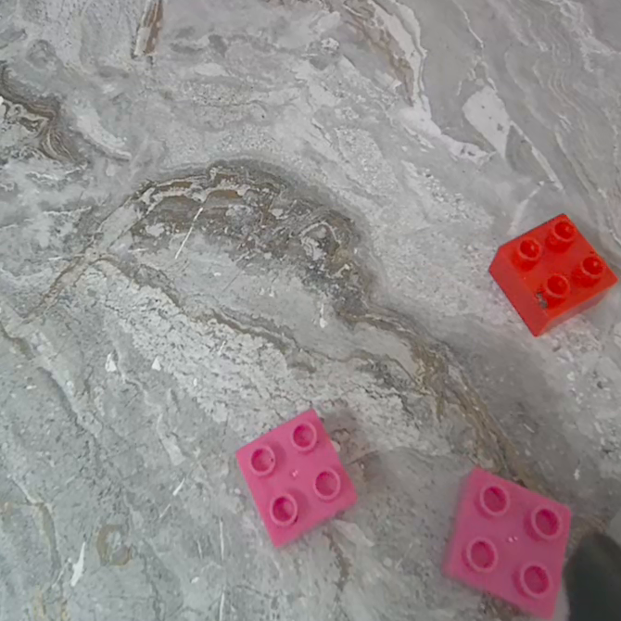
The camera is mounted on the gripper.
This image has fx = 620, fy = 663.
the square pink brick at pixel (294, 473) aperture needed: 32 millimeters
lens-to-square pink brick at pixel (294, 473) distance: 215 millimeters
